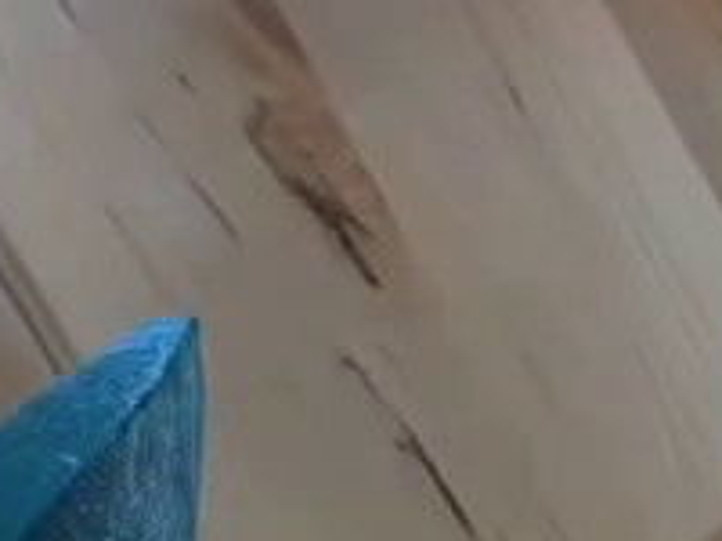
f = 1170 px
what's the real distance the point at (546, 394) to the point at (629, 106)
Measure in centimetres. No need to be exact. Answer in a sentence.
I get 4 centimetres.
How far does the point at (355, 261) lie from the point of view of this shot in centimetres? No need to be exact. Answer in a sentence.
The point at (355, 261) sits about 17 centimetres away.
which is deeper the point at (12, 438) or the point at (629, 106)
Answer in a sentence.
The point at (629, 106) is further.
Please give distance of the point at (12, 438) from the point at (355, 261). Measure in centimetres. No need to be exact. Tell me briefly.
Just about 9 centimetres.
